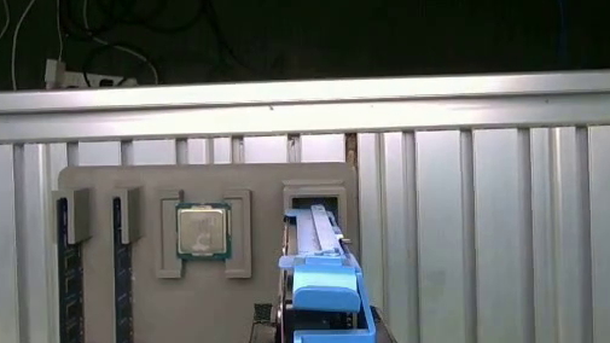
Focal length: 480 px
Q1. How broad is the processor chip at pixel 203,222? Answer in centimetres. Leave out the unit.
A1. 3.5

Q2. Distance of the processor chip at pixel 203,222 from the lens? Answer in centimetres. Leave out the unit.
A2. 31.9

